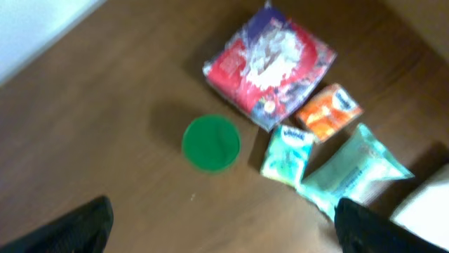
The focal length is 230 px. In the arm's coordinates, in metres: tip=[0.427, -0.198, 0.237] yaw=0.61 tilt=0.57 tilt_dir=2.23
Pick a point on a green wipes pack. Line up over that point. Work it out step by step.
Green wipes pack: at (362, 164)
Where the gripper would land: (228, 172)
Offset right in the image ≈ 0.169 m
Offset up in the image ≈ 0.015 m
Image right, in the arm's axes = (cos(yaw), sin(yaw)) = (cos(0.61), sin(0.61)) = (0.820, 0.573)
Image up, in the arm's axes = (-sin(yaw), cos(yaw)) = (-0.573, 0.820)
Move = offset right · image right + offset up · image up = 0.169 · (0.820, 0.573) + 0.015 · (-0.573, 0.820) = (0.130, 0.109) m
Goal = tip + move = (0.427, -0.198) + (0.130, 0.109) = (0.557, -0.089) m
Distance to move = √(0.130² + 0.109²) = 0.170 m
Lined up to begin with (within 0.02 m)? 0.170 ≥ 0.02, so no
